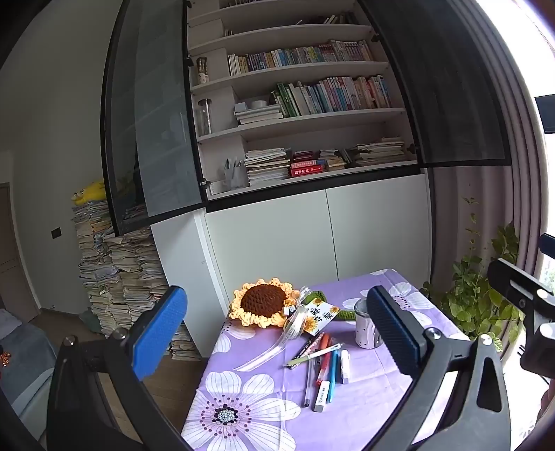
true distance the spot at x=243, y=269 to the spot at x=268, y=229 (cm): 21.4
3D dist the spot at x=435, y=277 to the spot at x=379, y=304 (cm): 122.0
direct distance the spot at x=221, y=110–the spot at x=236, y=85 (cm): 15.8
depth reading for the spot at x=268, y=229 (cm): 89.8
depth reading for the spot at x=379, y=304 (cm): 9.3
